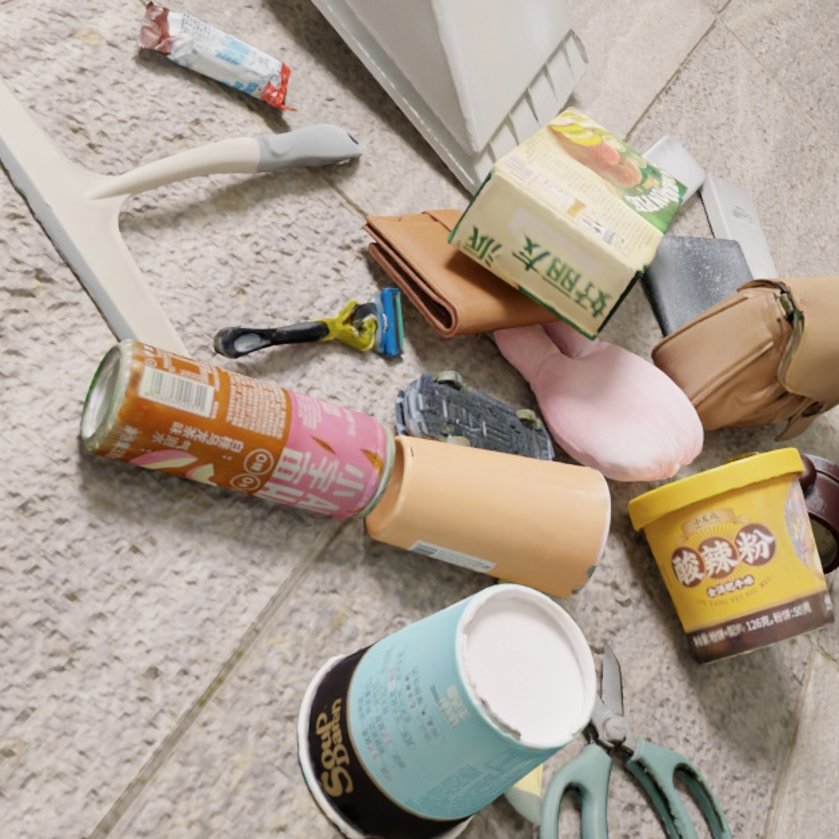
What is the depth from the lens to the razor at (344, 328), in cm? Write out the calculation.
Opposite edges: (216, 332), (403, 331)
Real size parallel to the image plane ≈ 10.8 cm
Apparent size = √((403 - 216)² + (332 - 331)²) = 187 px
Focal length ≈ 1220 px
Depth = focal length · real size / apparent size = 1220 · 10.8 / 187 = 70.5 cm
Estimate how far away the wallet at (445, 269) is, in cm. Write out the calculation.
Opposite edges: (368, 217), (555, 319)
Real size parallel to the image plane ≈ 14.1 cm
Apparent size = √((555 - 368)² + (319 - 217)²) = 213 px
Depth = focal length · real size / apparent size = 1220 · 14.1 / 213 = 80.8 cm
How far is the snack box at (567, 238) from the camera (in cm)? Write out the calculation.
Opposite edges: (494, 164), (647, 267)
Real size parallel to the image plane ≈ 12.8 cm
Apparent size = √((647 - 494)² + (267 - 164)²) = 184 px
Depth = focal length · real size / apparent size = 1220 · 12.8 / 184 = 84.9 cm
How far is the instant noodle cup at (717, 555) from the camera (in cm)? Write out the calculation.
Opposite edges: (702, 470), (763, 647)
Real size parallel to the image plane ≈ 12.2 cm
Apparent size = √((763 - 702)² + (647 - 470)²) = 187 px
Depth = focal length · real size / apparent size = 1220 · 12.2 / 187 = 79.6 cm
